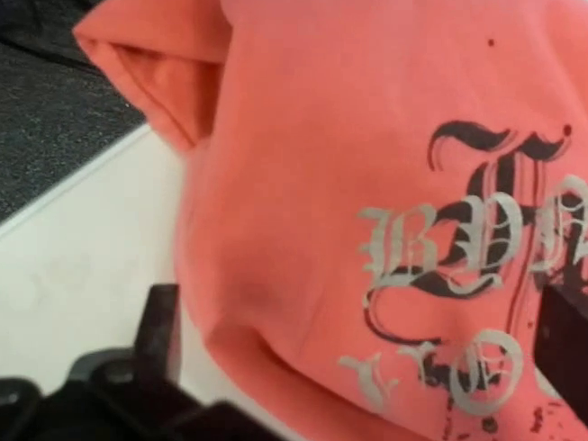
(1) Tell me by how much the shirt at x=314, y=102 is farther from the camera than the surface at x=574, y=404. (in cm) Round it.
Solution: Looks like 4 cm.
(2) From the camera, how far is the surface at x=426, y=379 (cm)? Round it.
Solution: About 21 cm.
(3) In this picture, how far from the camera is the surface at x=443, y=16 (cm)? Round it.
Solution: I'd estimate 20 cm.
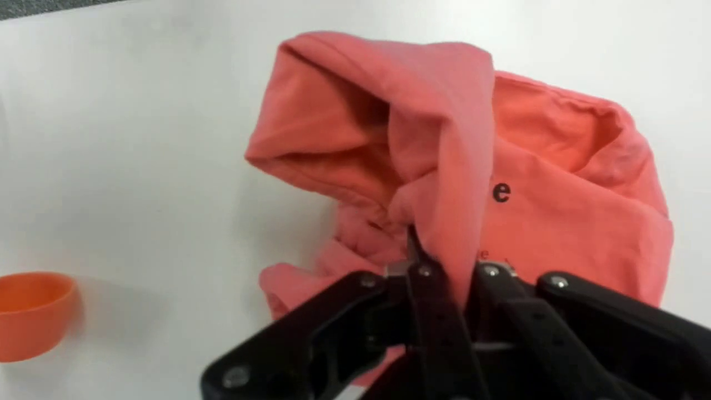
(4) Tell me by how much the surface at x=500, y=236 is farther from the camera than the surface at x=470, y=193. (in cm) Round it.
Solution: Looks like 14 cm.
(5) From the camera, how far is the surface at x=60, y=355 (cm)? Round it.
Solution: About 31 cm.
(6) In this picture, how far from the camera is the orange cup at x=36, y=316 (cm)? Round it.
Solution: I'd estimate 26 cm.
